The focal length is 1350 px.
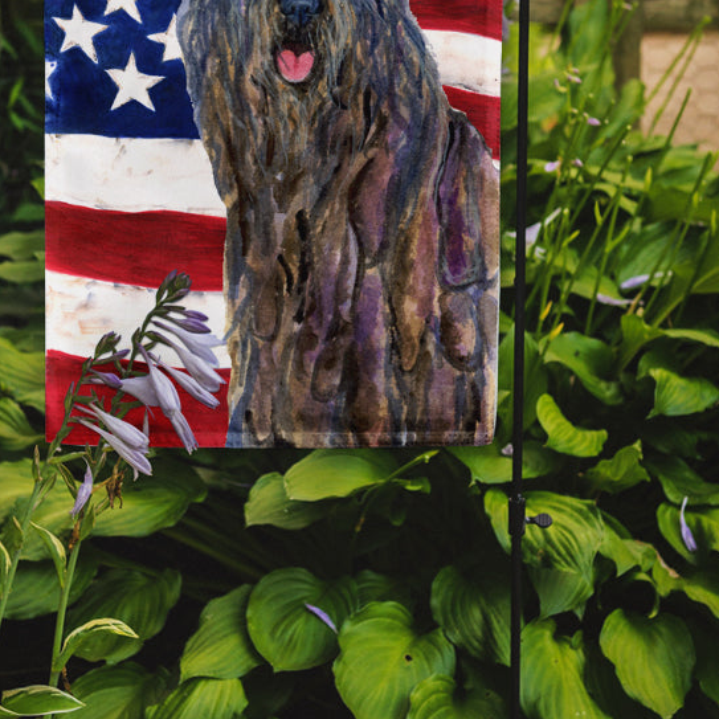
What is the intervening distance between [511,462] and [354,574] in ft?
1.43

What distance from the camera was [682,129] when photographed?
18.3 ft

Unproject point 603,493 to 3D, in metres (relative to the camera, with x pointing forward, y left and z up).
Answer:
(2.37, -0.42, -0.23)

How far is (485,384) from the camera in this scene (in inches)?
78.2

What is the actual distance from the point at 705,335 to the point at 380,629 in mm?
757

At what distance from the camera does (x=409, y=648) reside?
2060 millimetres

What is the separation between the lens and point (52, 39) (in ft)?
6.18

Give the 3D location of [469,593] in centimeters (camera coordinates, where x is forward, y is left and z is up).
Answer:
(214, -17, -37)

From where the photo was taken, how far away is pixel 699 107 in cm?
583

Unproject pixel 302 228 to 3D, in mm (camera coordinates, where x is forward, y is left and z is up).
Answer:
(1950, 82, 189)

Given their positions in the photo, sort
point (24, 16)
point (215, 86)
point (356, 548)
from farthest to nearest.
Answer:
point (24, 16) > point (356, 548) > point (215, 86)

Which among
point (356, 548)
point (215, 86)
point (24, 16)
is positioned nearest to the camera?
point (215, 86)

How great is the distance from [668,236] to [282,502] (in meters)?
1.01

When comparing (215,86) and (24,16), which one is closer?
(215,86)

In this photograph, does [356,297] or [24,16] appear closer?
[356,297]

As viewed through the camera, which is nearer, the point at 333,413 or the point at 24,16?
the point at 333,413

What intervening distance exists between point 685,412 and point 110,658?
101cm

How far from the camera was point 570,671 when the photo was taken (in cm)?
205

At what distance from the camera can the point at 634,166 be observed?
10.0 feet

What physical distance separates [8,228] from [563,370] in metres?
1.70

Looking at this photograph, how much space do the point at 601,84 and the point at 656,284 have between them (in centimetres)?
52

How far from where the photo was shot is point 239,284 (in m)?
1.96

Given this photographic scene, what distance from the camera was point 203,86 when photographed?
1916 millimetres
